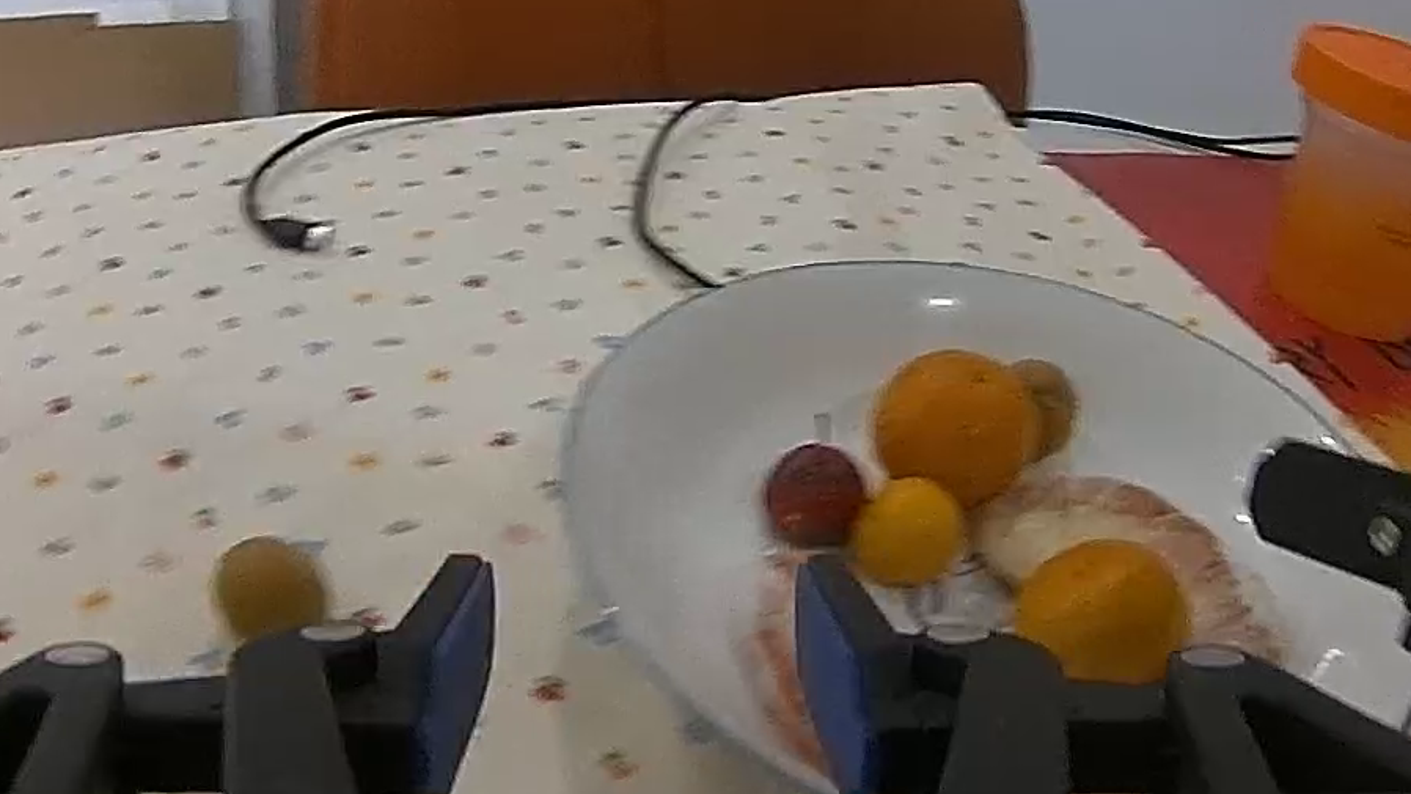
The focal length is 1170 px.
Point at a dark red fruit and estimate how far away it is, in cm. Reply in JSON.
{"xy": [816, 492], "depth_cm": 27.2}
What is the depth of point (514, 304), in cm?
37.7
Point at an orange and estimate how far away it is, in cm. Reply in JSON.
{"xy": [956, 422], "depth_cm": 27.9}
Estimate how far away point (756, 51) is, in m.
0.728
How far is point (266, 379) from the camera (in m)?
0.327
